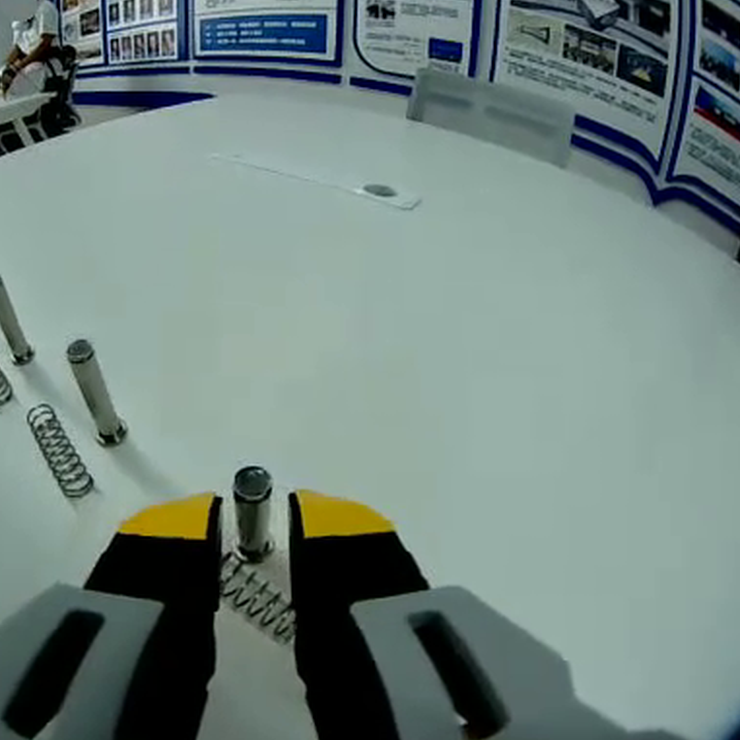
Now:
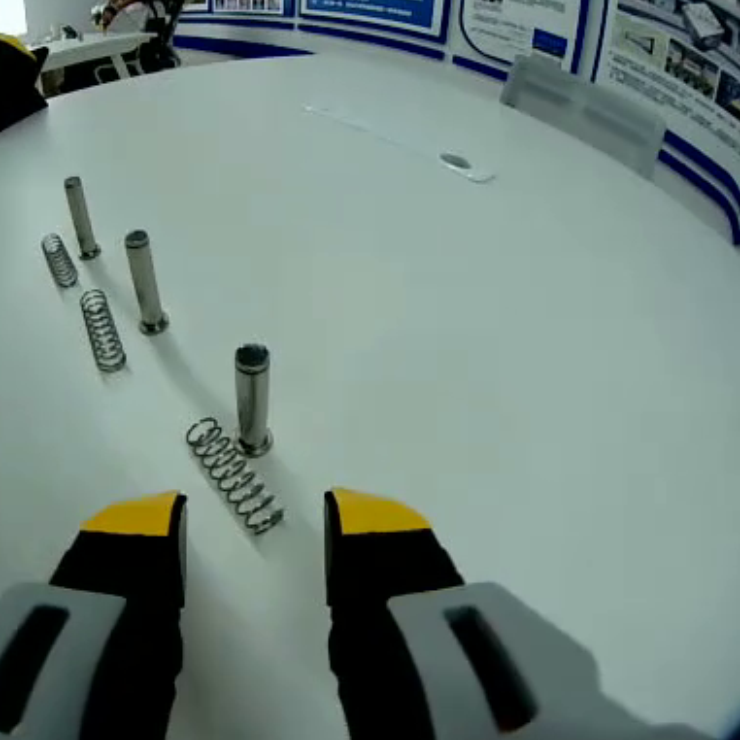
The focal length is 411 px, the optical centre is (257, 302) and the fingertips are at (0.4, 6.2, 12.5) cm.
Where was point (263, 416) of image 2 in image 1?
[264, 528]
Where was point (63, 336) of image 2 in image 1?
[14, 459]
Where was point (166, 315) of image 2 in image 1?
[122, 422]
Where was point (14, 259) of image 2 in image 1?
out of view
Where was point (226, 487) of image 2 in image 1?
[231, 592]
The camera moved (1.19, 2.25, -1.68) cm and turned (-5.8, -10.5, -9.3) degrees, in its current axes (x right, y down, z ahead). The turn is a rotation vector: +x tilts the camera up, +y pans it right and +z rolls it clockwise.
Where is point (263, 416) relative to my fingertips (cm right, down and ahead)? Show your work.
Same point in image 1: (264, 528)
Lens distortion: too large to triangulate
Depth ≈ 14.8 cm
Right of the camera = (x - centre x) × depth / focal length = (263 - 257) × 14.8 / 411 = 0.2 cm
Down from the camera = (y - centre y) × depth / focal length = (416 - 302) × 14.8 / 411 = 4.1 cm
From the fingertips = (right, down, depth) - fingertips = (0.2, 4.1, 14.8) - (0.4, 6.2, 12.5) = (-0.2, -2.1, 2.3) cm
Between the fingers? no
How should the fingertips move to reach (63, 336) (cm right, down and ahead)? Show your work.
Same point in image 1: (14, 459)
Lens distortion: too large to triangulate
Depth ≈ 21.1 cm
Right of the camera ≈ -10.9 cm
Down from the camera ≈ 2.0 cm
From the fingertips = (right, down, depth) - fingertips = (-10.9, 2.0, 21.1) - (0.4, 6.2, 12.5) = (-11.3, -4.2, 8.6) cm
Between the fingers? no
